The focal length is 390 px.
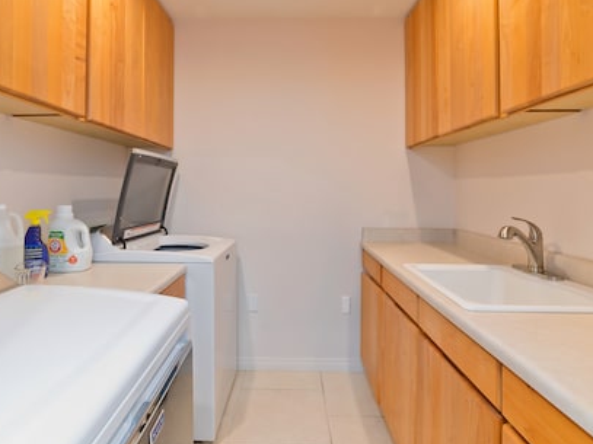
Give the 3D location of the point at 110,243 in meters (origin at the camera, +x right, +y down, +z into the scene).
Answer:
(-0.91, 0.10, 1.87)

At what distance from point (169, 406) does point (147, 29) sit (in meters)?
1.98

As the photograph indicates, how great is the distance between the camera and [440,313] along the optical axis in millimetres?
1337

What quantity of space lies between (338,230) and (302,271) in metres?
0.38

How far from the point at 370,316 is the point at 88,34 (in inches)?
80.6

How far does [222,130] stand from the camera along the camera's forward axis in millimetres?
2649

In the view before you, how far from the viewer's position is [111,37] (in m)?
1.68

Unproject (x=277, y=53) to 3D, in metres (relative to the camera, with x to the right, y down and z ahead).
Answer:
(-0.14, -1.17, 2.60)

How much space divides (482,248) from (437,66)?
104 cm

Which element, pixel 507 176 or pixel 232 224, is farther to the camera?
pixel 232 224

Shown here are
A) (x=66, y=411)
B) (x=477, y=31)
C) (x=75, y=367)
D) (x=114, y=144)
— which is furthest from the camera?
(x=114, y=144)

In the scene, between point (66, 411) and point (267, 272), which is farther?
point (267, 272)

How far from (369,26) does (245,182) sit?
1358 millimetres

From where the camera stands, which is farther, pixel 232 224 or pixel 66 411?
pixel 232 224

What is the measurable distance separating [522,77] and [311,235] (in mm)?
1646

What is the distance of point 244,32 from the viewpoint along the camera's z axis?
2.58 m

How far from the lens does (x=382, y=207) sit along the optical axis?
270cm

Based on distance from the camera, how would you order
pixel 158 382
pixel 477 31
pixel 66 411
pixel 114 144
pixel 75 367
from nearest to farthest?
pixel 66 411 < pixel 75 367 < pixel 158 382 < pixel 477 31 < pixel 114 144

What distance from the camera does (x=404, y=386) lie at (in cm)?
174

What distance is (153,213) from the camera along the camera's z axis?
2.41 m

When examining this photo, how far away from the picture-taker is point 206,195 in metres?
2.68

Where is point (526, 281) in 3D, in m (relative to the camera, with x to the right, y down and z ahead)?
(0.91, 0.23, 1.62)

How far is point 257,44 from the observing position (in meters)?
2.59
